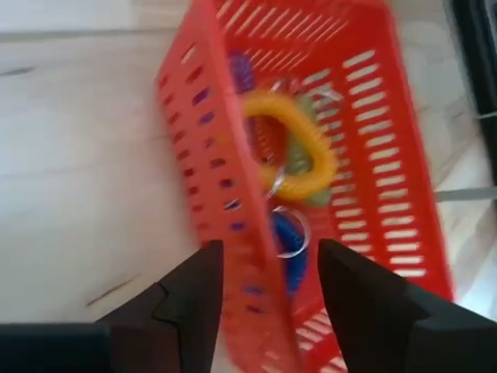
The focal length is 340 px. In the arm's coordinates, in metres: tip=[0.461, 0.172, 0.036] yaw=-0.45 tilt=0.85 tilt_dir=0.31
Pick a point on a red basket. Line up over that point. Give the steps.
Red basket: pixel (321, 41)
Going straight down, the gripper lands at: (203, 250)
Error right in the picture ~ 0.044 m
Error up in the picture ~ 0.100 m
Picture right, in the arm's axes = (cos(yaw), sin(yaw)) = (cos(-0.45), sin(-0.45)) = (0.900, -0.435)
Picture up, in the arm's axes = (-sin(yaw), cos(yaw)) = (0.435, 0.900)
Move = error right * picture right + error up * picture up = 0.044 * (0.900, -0.435) + 0.100 * (0.435, 0.900) = (0.083, 0.071) m
Target = tip + move = (0.461, 0.172) + (0.083, 0.071) = (0.544, 0.243) m
Length of the move = sqrt(0.083**2 + 0.071**2) = 0.109 m
Lined up before the move (within 0.02 m)? 0.109 >= 0.02, so no
